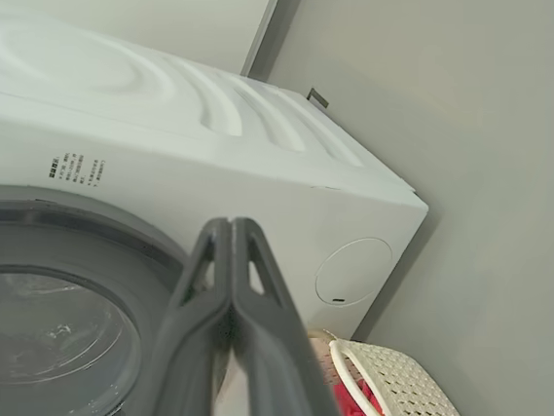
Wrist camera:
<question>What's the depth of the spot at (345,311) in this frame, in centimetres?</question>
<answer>59.9 centimetres</answer>
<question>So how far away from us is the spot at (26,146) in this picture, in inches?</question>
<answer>15.6 inches</answer>
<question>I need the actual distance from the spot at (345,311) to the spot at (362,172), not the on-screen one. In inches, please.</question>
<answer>6.7 inches</answer>
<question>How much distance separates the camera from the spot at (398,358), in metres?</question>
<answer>0.582 metres</answer>
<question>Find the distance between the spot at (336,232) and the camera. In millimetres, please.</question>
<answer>536 millimetres</answer>
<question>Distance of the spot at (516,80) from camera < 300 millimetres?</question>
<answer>no</answer>
